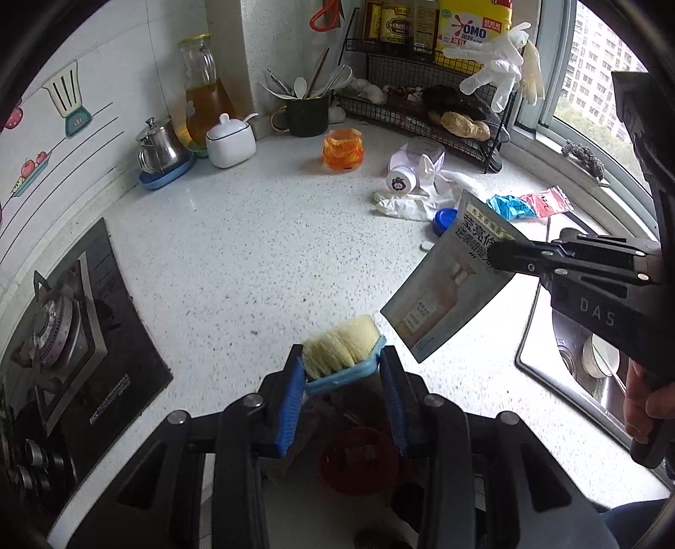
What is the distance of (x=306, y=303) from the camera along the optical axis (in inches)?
9.28

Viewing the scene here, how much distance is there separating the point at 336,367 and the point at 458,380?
5.37 inches

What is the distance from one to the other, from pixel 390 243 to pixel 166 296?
0.26 metres

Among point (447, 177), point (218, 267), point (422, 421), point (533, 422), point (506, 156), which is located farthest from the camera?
point (506, 156)

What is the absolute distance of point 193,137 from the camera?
38.5 cm

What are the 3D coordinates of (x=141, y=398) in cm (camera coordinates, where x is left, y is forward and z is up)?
(18.7, 16.9, -10.6)

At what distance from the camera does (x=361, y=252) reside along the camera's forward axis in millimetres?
270

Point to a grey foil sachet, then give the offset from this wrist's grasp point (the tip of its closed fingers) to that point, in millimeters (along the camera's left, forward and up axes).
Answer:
[447, 296], offset (-72, 33, 27)

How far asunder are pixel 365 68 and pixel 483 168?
38.9 centimetres

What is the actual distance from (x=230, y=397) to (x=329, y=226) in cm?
20.8

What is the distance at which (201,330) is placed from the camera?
0.22m

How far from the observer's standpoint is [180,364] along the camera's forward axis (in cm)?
19.6

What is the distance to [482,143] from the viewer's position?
358 millimetres

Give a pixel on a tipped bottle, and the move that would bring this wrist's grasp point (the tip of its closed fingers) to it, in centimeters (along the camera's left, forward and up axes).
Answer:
(416,163), offset (-9.5, 16.3, 18.8)

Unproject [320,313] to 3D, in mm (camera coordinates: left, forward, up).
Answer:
(19, 230, -26)

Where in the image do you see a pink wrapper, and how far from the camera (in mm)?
(544,203), 303 mm

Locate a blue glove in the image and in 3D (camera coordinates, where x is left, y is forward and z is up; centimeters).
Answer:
[508,206], at (-23.0, 28.8, 10.7)

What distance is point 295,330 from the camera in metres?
0.22

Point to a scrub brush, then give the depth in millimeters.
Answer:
[340, 353], 113 millimeters

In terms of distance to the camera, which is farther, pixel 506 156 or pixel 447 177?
pixel 506 156

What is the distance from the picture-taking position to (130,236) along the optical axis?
0.29 meters

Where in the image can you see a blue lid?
(445, 220)

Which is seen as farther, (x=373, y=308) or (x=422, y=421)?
(x=373, y=308)
